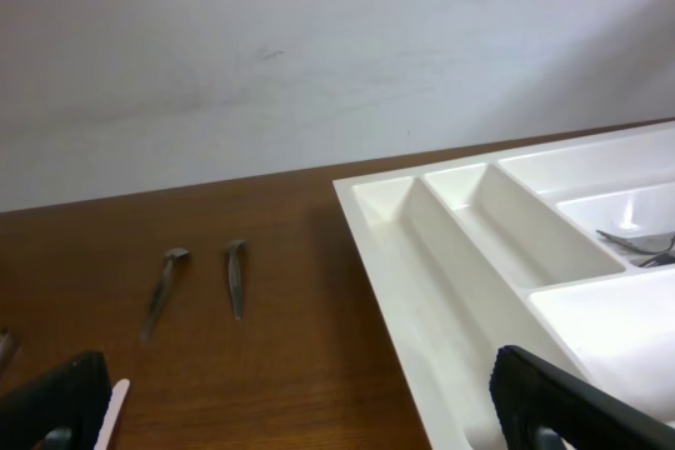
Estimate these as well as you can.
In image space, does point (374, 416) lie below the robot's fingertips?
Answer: Yes.
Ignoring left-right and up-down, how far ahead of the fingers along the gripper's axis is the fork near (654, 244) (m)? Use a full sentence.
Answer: In the gripper's forward direction, the gap from the tips to the fork near (654, 244) measures 0.245 m.
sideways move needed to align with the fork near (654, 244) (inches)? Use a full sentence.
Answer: To line the gripper up with the fork near (654, 244), it needs to move 12.3 in right.
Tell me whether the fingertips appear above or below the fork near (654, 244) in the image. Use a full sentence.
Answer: In the image, the fingertips are below the fork near (654, 244).
